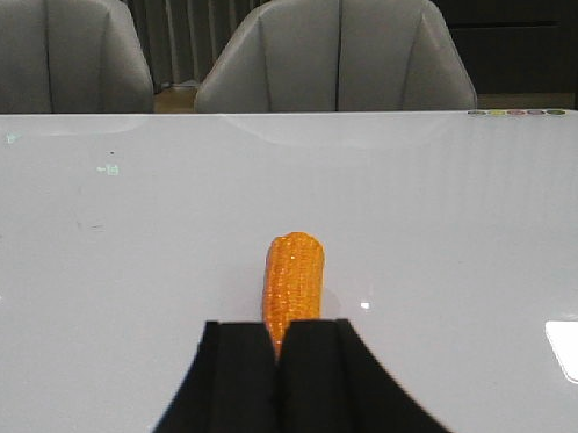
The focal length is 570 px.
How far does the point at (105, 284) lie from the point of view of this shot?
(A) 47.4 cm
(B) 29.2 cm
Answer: (A) 47.4 cm
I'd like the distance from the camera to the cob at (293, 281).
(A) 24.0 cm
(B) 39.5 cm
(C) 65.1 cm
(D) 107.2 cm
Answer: (B) 39.5 cm
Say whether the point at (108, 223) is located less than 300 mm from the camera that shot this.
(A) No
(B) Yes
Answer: (A) No
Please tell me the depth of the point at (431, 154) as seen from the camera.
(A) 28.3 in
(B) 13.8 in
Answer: (A) 28.3 in
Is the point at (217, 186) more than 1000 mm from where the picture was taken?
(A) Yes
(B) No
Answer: (B) No
